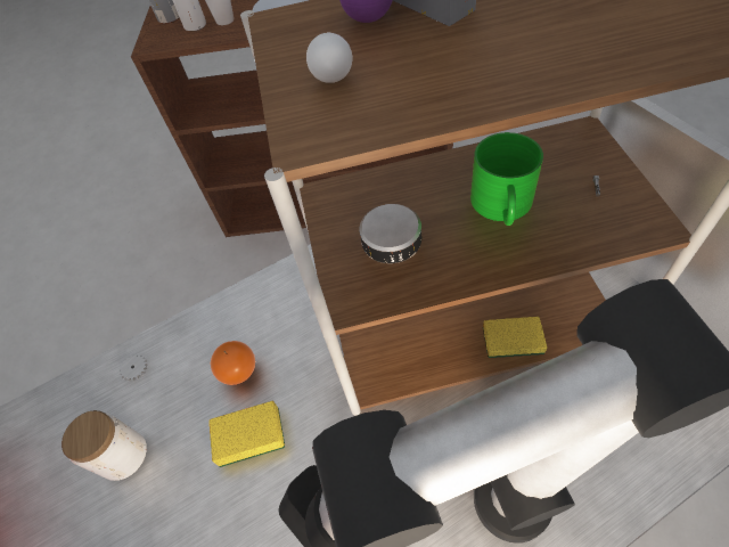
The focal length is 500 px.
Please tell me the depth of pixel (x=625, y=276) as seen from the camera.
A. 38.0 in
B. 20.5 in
A
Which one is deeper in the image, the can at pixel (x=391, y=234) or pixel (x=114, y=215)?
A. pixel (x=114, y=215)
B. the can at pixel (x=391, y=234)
A
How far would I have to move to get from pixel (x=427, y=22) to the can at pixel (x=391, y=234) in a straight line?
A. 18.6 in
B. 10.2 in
B
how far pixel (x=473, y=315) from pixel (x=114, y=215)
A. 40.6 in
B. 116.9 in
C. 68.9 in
C
